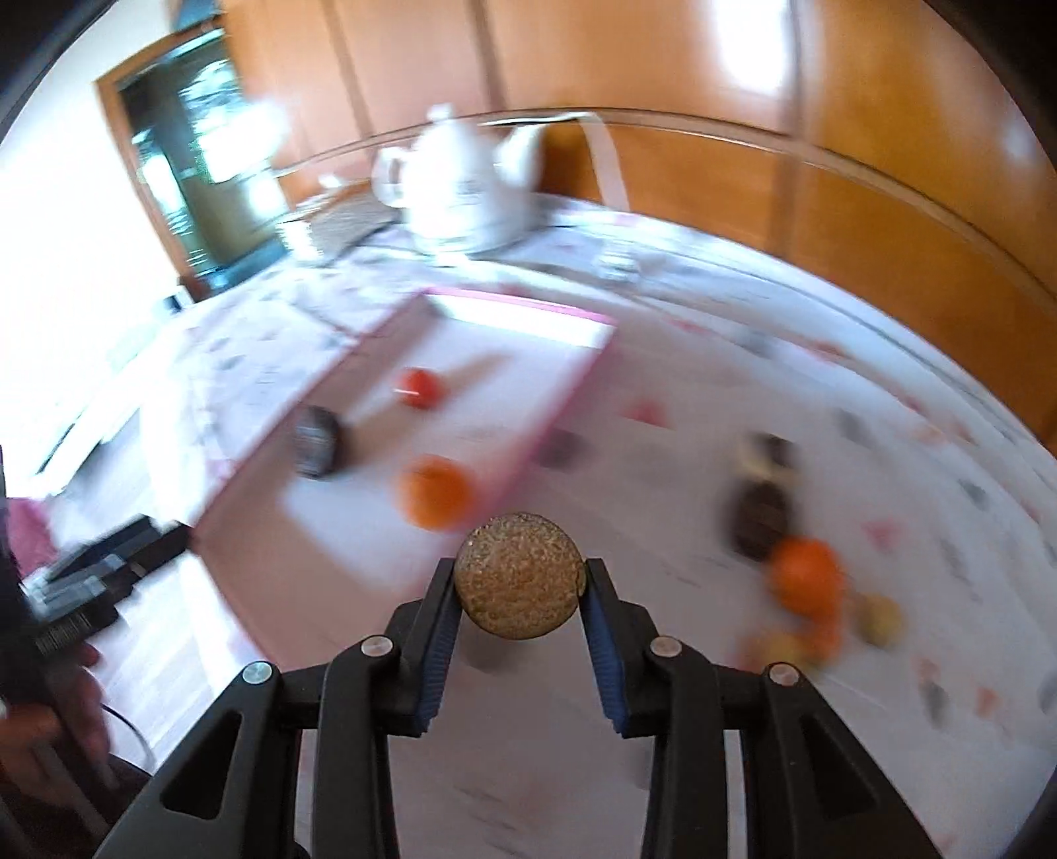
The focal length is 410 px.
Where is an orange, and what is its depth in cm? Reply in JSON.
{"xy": [435, 490], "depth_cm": 19.8}
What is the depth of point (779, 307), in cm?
29.3
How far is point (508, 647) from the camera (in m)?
0.18
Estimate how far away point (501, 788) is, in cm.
13.8
